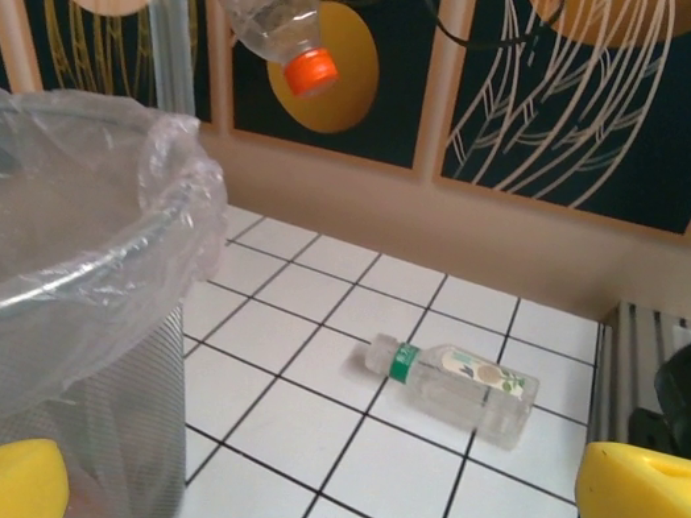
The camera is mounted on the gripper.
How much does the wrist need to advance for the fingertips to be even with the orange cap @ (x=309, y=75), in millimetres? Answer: 263 millimetres
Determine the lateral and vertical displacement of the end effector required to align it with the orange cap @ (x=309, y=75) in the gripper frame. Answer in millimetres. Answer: Left by 6 millimetres, up by 42 millimetres
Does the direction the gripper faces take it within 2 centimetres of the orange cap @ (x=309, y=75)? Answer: No
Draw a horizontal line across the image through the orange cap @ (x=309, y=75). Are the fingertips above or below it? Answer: Below
